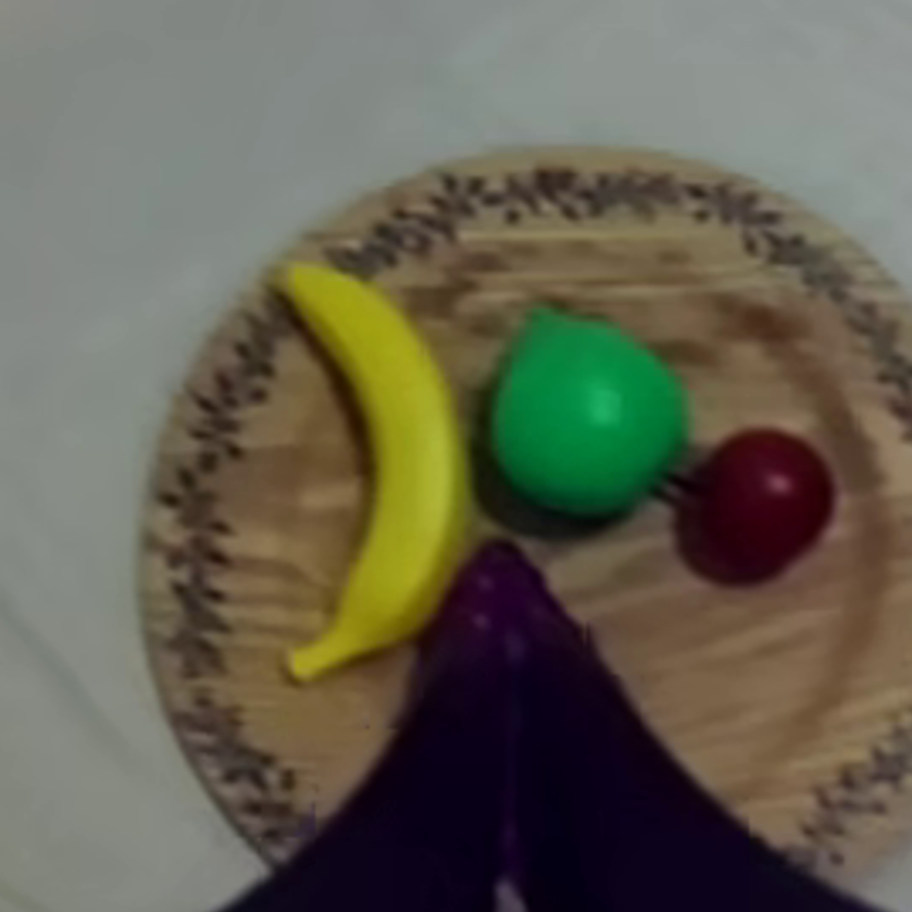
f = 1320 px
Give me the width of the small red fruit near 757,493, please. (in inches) 1.8 inches
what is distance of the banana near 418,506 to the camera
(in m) 0.458 meters
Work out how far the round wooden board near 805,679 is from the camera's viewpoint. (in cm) 46.5 centimeters
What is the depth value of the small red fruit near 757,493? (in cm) 44.8 centimeters
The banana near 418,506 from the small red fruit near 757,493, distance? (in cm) 11.8 centimeters
